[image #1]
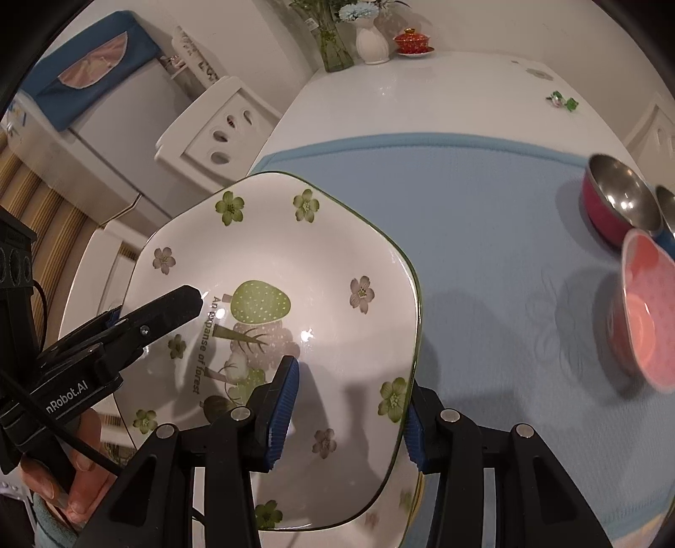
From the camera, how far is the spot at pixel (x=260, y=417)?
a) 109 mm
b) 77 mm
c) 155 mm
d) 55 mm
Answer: b
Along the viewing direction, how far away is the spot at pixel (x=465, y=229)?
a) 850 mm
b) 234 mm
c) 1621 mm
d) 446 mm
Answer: b
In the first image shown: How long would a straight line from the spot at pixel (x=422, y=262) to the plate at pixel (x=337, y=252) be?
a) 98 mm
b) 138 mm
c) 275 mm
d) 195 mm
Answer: b
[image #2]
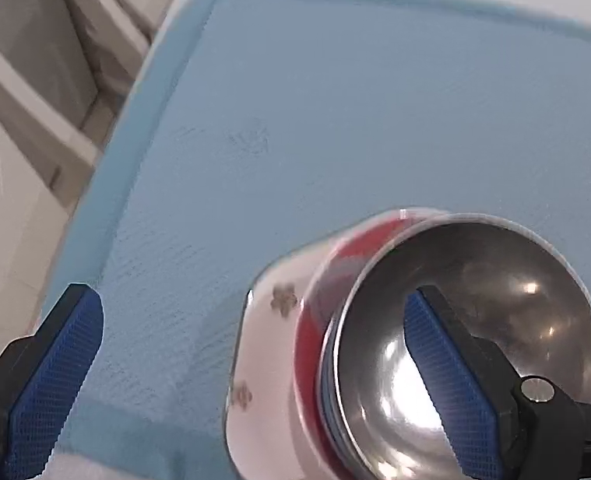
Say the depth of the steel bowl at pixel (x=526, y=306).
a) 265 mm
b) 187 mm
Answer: b
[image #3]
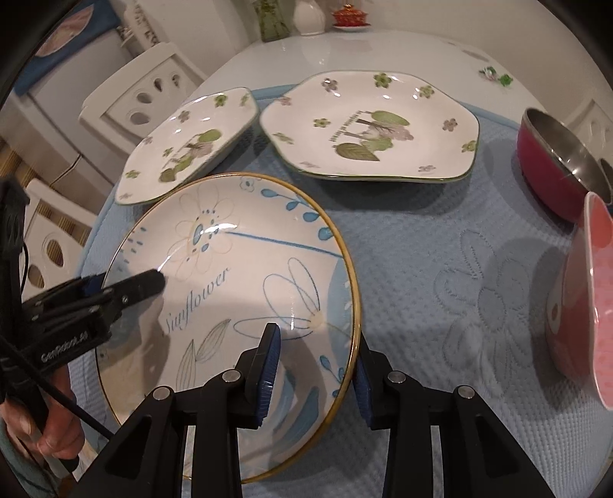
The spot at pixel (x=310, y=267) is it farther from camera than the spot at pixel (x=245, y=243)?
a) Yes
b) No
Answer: b
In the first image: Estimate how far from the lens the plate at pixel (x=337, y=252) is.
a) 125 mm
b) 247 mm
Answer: a
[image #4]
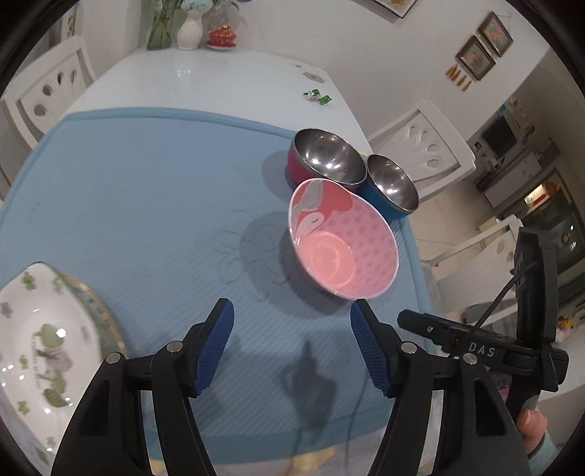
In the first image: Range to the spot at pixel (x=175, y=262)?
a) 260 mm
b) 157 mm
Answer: b
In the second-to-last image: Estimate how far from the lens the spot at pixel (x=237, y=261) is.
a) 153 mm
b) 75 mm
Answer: a
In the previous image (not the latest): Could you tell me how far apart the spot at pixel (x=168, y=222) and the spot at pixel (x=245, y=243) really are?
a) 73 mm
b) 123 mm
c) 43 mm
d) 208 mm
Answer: a
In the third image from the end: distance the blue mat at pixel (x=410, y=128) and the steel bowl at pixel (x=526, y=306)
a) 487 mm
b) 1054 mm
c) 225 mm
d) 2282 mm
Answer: c
